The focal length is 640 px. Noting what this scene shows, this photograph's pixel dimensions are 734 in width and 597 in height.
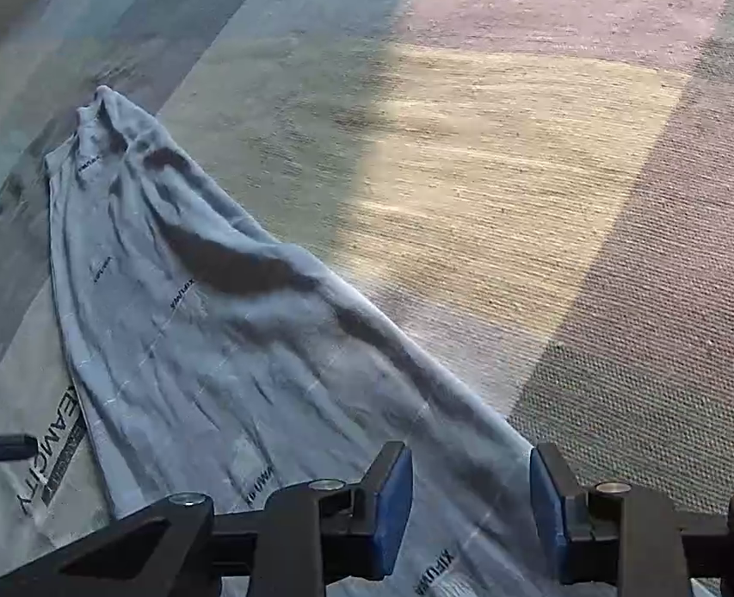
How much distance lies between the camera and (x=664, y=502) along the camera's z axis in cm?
8.5

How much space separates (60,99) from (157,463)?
1.525 ft

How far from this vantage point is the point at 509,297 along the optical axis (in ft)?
0.73

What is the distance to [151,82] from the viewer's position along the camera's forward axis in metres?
0.47

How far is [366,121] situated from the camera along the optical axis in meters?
0.31

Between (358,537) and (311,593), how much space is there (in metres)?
0.03

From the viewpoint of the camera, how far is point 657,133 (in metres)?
0.22

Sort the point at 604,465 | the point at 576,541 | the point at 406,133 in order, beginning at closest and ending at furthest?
the point at 576,541 → the point at 604,465 → the point at 406,133

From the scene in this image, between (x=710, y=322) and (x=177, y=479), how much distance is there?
0.738 ft

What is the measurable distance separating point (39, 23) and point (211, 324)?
858 millimetres

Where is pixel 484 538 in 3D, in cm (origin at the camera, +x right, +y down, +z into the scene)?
(3.5, 7.5, 18.7)

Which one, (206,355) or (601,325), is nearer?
(601,325)

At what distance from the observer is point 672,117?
219mm

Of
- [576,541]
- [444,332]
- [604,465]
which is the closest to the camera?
[576,541]

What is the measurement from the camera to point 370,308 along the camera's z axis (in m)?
0.25

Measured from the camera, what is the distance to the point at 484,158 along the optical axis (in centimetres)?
25.8

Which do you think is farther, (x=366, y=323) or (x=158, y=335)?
(x=158, y=335)

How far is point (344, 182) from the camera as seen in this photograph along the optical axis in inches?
11.65

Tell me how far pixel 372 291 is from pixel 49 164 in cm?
39.8

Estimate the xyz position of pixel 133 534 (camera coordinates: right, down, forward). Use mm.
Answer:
(-35, 34, 85)

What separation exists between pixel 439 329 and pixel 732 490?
4.61 inches

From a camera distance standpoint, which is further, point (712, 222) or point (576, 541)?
point (712, 222)

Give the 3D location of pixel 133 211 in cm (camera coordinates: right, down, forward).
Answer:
(-14.9, -5.4, 38.5)
